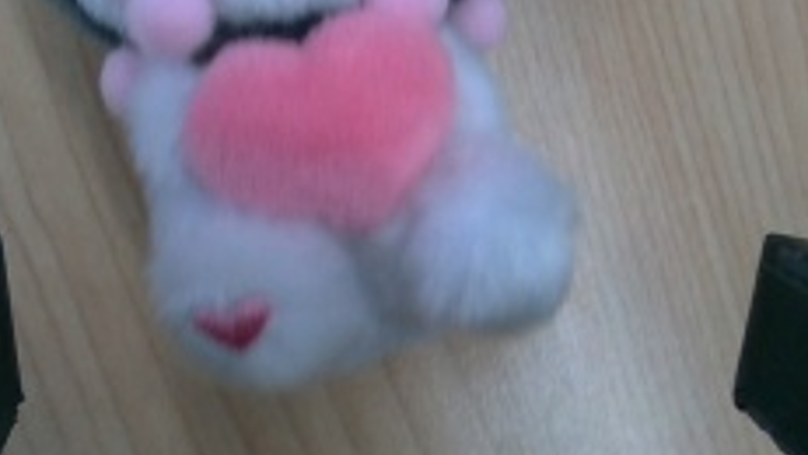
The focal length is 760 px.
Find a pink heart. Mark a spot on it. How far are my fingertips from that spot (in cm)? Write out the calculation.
Where the fingertips would meet: at (366, 260), depth ≈ 11.2 cm
Pink heart: at (313, 92), depth ≈ 8.2 cm
Ahead = object depth − fingertip depth = 8.2 − 11.2 = -3.0 cm
Right of the fingertips ≈ -0.8 cm
Down from the fingertips ≈ -2.0 cm
Distance = √(ahead² + right² + down²) = √((-3.0)² + (-0.8)² + (-2.0)²) = 3.7 cm
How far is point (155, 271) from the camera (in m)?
0.090
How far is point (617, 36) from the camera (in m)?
0.138
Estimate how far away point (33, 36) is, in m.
0.130
